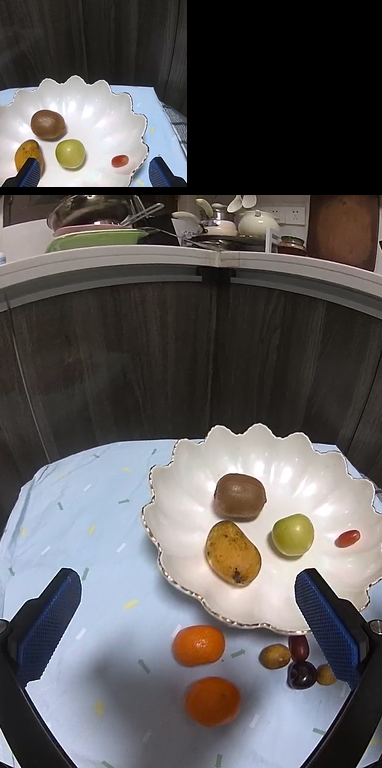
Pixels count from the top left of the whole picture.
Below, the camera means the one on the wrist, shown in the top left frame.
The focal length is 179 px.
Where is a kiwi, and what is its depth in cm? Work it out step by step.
Pixel: (48, 125)
Opposite edges: (30, 124), (66, 126)
Size in pixels = √((66 - 30)² + (126 - 124)²) = 36 px
Physical size ≈ 6.5 cm
Distance from the camera = focal length · physical size / size in pixels = 179 · 6.5 / 36 = 32.3 cm
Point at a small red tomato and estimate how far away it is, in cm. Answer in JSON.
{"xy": [120, 160], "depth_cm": 26.4}
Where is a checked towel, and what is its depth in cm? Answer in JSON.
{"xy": [182, 132], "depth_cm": 32.8}
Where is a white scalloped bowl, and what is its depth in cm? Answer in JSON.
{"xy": [109, 115], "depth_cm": 34.0}
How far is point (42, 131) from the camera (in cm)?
30.5
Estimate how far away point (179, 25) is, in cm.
31.0
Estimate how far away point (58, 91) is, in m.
0.373
